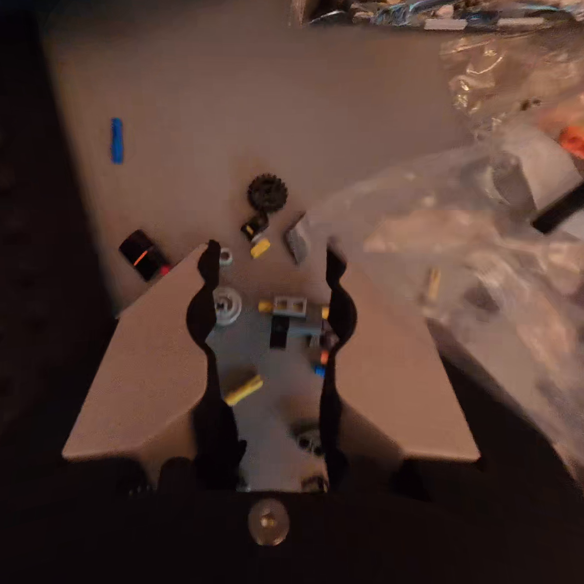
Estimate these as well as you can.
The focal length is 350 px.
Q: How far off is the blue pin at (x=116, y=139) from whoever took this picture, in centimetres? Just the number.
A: 18.2
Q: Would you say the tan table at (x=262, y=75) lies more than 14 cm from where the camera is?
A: Yes
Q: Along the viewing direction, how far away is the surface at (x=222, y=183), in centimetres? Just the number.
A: 19.0
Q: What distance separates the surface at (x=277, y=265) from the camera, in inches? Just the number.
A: 7.4
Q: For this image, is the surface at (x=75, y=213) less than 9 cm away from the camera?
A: No
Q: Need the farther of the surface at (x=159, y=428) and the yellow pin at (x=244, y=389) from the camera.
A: yellow pin at (x=244, y=389)
